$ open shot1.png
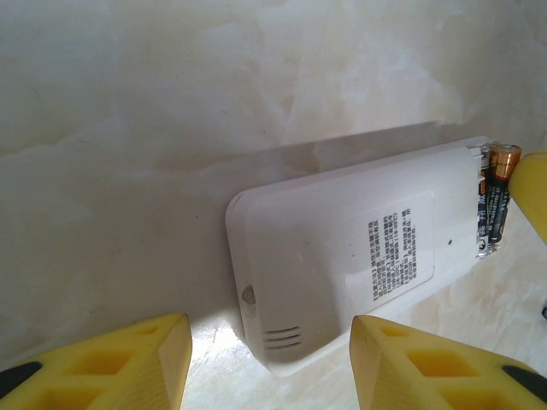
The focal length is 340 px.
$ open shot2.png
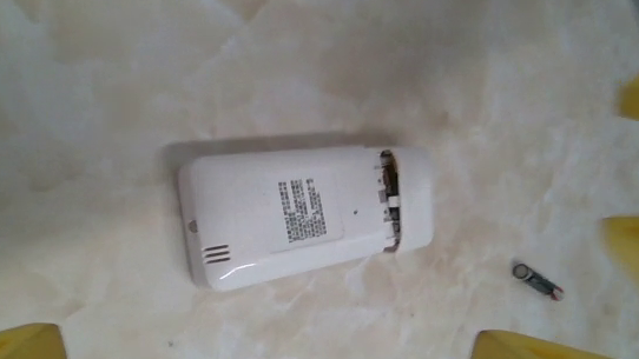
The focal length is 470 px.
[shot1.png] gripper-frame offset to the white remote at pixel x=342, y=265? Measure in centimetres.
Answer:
Approximately 2.0 cm right, 1.5 cm up and 1.0 cm forward.
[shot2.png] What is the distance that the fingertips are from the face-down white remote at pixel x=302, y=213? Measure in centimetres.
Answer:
Close to 10.7 cm.
